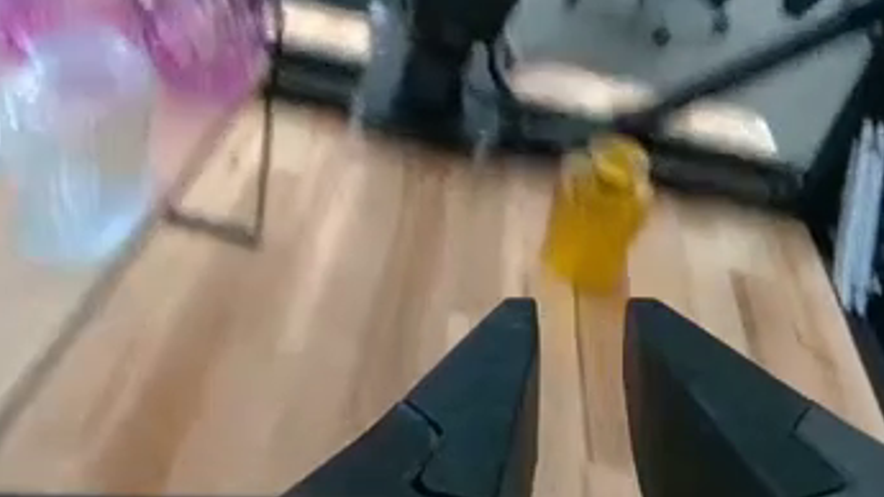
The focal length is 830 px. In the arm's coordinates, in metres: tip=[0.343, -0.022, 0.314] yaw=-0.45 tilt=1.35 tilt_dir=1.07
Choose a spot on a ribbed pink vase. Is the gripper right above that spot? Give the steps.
Ribbed pink vase: at (211, 16)
Going straight down, the gripper lands: below the image
Error right in the image ≈ -0.140 m
Error up in the image ≈ 0.306 m
Image right, in the arm's axes = (cos(yaw), sin(yaw)) = (cos(-0.45), sin(-0.45)) = (0.900, -0.435)
Image up, in the arm's axes = (-sin(yaw), cos(yaw)) = (0.435, 0.900)
Move = error right × image right + error up × image up = -0.140 × (0.900, -0.435) + 0.306 × (0.435, 0.900) = (0.007, 0.336) m
Target = tip + move = (0.343, -0.022) + (0.007, 0.336) = (0.350, 0.314) m
Length of the move = √(0.007² + 0.336²) = 0.336 m
Lined up (within 0.02 m)? 0.336 ≥ 0.02, so no
